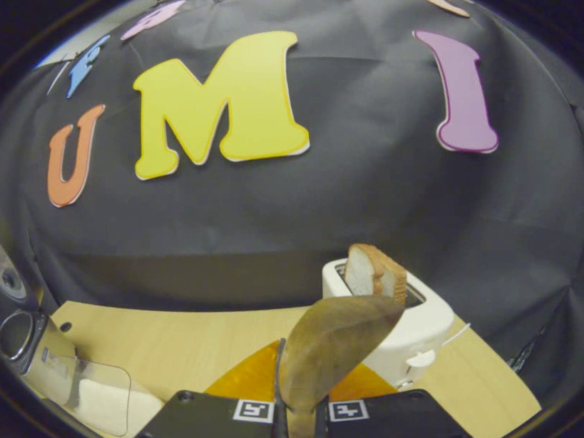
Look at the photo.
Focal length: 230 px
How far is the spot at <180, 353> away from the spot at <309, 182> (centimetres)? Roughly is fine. 41 cm
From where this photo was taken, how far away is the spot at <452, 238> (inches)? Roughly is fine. 15 in
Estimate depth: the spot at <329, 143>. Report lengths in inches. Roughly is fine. 14 in
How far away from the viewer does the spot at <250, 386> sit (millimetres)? 78 mm
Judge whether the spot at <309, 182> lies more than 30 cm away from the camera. yes
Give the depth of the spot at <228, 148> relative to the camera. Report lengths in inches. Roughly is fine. 15 in
